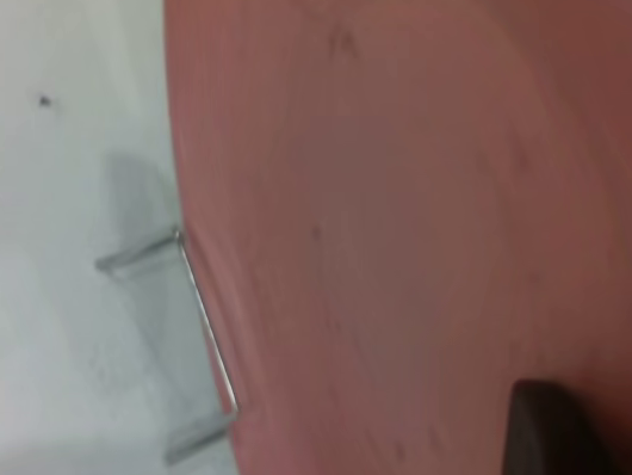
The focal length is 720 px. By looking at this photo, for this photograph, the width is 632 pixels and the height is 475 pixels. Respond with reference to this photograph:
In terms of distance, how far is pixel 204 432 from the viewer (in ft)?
1.047

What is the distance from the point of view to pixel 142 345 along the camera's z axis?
1.047 ft

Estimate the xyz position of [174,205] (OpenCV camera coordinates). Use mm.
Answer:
(-67, -15, 343)

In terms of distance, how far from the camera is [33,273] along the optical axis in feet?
1.014

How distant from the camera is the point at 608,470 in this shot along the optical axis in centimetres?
9.6

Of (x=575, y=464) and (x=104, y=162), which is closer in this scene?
(x=575, y=464)

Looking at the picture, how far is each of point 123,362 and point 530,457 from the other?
9.29 inches

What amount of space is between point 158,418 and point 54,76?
6.41 inches

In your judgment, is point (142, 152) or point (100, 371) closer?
point (100, 371)

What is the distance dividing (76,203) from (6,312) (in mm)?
56

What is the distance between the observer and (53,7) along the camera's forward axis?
346 mm

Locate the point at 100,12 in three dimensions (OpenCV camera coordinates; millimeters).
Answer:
(-104, -109, 355)

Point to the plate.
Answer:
(429, 226)

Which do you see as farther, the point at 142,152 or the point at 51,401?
the point at 142,152

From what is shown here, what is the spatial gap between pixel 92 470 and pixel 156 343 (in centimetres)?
5.9

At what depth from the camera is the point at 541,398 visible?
11.6 cm

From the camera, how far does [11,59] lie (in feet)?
1.086

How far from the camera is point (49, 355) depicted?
302 mm
